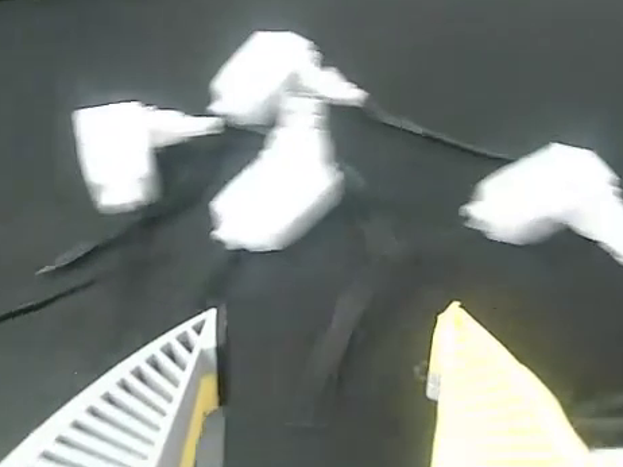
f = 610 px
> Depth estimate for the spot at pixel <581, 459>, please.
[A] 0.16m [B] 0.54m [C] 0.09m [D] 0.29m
C
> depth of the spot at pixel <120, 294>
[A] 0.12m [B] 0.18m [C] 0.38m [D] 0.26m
D
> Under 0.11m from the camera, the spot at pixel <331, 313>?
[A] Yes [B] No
B
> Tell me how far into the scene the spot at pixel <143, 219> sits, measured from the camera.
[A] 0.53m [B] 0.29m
B
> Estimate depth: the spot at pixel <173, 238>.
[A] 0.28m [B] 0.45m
A
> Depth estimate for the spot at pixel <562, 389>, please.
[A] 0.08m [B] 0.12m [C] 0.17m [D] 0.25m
D
